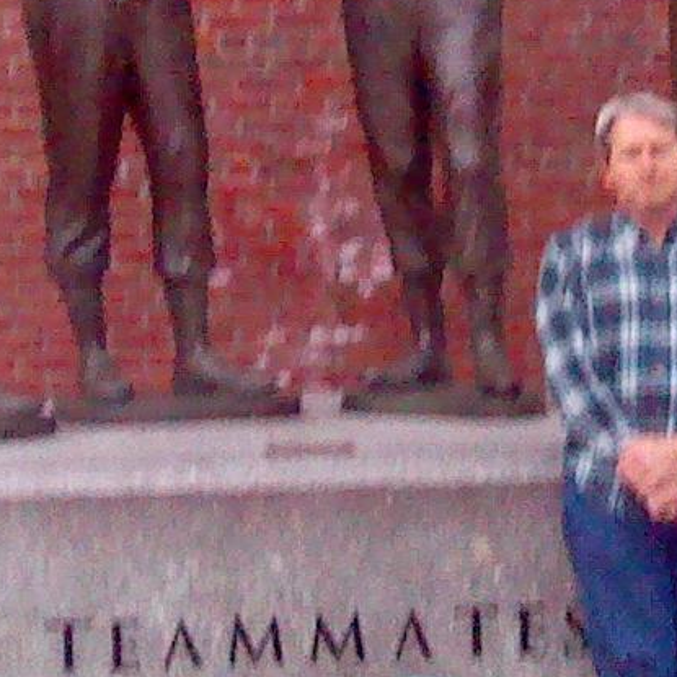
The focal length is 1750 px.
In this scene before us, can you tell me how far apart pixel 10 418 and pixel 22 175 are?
2.62 metres

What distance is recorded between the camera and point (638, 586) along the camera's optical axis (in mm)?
3700

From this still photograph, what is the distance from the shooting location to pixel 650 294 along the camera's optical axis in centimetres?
365

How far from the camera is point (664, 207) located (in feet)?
12.1

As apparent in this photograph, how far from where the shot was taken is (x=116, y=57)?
15.4ft

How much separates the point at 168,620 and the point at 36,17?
1702mm

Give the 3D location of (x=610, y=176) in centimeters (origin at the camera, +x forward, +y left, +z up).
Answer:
(372, -58, 34)

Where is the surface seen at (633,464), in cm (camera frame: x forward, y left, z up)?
(358, -60, -25)

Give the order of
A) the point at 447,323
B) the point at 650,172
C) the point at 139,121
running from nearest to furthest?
the point at 650,172 < the point at 139,121 < the point at 447,323

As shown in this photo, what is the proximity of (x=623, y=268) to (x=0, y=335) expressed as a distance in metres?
3.88

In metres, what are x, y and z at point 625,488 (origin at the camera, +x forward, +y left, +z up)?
(3.67, -0.59, -0.31)

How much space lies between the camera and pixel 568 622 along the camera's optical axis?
416cm

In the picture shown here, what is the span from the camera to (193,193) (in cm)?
483

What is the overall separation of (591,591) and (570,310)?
0.60 m

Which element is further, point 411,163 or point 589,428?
point 411,163

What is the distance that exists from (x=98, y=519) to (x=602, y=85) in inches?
149

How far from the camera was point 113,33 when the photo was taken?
4649 mm

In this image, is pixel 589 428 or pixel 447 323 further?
pixel 447 323

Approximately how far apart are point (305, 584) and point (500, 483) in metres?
0.51

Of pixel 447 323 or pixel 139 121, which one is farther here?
pixel 447 323

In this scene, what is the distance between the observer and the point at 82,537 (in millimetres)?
4031

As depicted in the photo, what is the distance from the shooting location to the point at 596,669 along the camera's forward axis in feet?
13.0

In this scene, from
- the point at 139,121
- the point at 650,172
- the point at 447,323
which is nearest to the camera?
the point at 650,172
